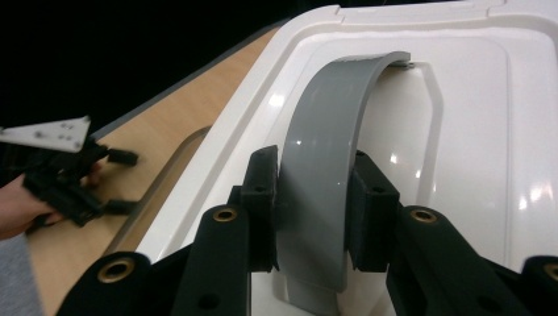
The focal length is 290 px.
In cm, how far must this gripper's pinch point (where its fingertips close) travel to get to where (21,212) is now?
39.2

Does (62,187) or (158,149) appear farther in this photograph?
(158,149)

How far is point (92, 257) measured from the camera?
35.1 cm

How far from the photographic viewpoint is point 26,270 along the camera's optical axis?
1111mm

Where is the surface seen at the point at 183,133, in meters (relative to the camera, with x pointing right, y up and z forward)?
(-0.157, 0.040, 0.473)

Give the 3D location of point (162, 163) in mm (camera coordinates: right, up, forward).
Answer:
(-178, -10, 438)

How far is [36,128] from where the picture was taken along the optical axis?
311 millimetres

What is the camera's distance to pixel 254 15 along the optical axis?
77.1cm

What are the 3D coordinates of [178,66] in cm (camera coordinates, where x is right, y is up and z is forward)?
(-24.5, 22.3, 69.8)

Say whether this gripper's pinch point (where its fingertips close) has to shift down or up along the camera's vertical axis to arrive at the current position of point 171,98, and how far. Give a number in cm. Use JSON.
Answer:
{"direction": "up", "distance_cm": 12.0}

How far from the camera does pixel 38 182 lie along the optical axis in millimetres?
323

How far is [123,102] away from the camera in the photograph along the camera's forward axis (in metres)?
0.647

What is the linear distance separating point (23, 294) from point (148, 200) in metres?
1.095

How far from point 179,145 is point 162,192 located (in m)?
0.089

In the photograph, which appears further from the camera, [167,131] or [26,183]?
[167,131]

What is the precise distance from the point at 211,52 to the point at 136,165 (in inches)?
16.17

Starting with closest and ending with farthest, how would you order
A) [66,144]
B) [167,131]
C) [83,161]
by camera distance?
[66,144]
[83,161]
[167,131]

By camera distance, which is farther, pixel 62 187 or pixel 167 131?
pixel 167 131

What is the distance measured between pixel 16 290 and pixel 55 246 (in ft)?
3.445

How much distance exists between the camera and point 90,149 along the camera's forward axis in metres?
0.398

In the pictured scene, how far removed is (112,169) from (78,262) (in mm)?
151

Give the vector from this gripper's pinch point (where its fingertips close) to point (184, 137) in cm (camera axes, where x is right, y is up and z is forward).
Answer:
(-16.2, 3.9, 35.5)

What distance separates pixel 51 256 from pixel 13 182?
0.341ft

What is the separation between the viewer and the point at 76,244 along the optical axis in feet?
1.204

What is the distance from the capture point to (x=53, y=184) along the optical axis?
33.3cm

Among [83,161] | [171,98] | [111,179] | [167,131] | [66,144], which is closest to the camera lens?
[66,144]
